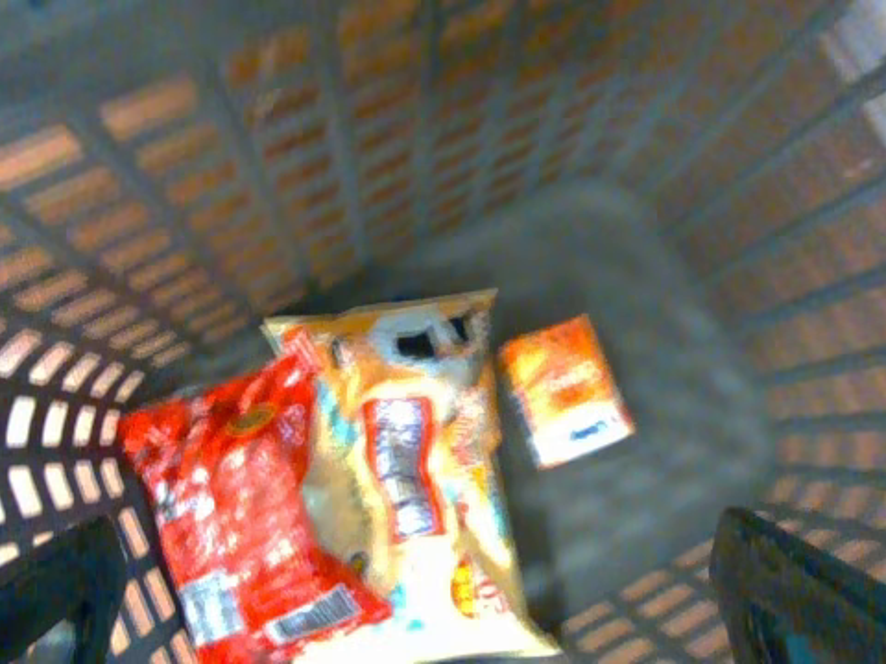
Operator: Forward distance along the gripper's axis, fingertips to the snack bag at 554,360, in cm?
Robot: Approx. 23.0 cm.
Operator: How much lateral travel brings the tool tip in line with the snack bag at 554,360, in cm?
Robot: Right 7.6 cm.
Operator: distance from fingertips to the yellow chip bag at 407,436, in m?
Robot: Approx. 0.224 m.
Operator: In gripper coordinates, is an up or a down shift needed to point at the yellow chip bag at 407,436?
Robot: Down.
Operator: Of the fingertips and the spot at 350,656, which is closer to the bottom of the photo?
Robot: The spot at 350,656.
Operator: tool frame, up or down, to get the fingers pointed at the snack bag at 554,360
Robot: Down.
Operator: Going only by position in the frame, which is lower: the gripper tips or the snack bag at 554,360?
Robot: The gripper tips.
